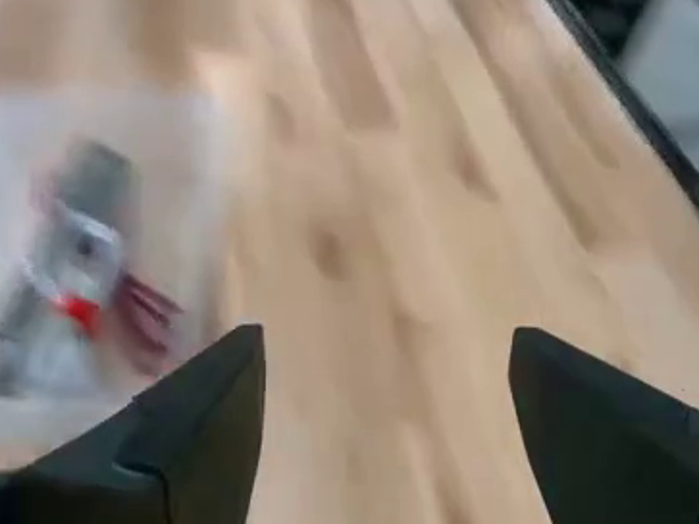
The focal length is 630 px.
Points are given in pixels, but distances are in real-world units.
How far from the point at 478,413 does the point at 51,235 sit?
0.236 m

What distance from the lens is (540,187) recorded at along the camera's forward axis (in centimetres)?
41.3

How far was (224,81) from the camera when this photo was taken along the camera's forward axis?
18.01 inches

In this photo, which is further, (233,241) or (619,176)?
(619,176)

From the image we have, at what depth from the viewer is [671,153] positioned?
1.444 ft

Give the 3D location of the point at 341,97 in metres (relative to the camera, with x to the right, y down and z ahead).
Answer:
(-0.006, -0.122, 0.458)

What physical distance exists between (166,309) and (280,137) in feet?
0.507

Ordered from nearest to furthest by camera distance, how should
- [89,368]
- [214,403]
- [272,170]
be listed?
[214,403] → [89,368] → [272,170]

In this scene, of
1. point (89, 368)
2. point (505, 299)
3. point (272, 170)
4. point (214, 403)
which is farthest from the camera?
point (272, 170)

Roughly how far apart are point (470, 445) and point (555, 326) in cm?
9.4

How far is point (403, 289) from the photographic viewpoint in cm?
35.3

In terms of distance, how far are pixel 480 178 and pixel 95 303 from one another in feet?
0.820

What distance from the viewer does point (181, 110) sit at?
433mm

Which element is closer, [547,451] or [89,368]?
[547,451]

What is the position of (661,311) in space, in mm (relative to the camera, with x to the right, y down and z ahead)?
(176, 27, 351)

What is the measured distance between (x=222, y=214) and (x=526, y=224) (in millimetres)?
189

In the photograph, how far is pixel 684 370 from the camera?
321mm

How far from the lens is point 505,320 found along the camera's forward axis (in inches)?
13.54

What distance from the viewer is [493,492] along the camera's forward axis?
27.7 centimetres

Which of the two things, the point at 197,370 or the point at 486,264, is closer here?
the point at 197,370

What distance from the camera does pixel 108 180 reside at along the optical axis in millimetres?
361

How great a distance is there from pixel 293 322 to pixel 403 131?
0.580 ft

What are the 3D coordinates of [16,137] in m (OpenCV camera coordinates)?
(-0.219, -0.082, 0.404)
